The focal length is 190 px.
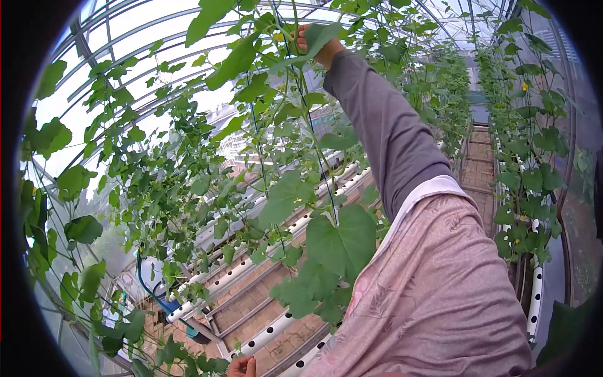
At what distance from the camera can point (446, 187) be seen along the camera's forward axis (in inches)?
6.62

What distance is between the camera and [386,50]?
627 millimetres

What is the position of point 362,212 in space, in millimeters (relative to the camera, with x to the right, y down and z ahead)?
(96, 35, 380)

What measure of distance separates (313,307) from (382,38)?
116.2cm

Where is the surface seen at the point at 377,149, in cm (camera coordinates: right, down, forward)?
(8.2, -5.8, 23.9)

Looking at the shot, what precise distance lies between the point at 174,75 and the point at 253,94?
97.6 cm

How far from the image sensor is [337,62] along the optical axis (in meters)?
0.264

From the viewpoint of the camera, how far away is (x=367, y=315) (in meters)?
0.169

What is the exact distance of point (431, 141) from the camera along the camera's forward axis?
20.0 cm

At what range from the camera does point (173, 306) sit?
3.554 ft

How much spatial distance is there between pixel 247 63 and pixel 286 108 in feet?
0.511

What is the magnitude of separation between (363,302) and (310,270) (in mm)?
306

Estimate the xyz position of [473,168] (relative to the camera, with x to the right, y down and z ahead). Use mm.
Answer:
(2356, -386, 2148)

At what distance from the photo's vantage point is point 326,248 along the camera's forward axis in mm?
374

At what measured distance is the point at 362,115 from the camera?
24.6 cm

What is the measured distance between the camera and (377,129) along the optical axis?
23.3 centimetres

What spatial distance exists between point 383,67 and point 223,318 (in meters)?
2.422
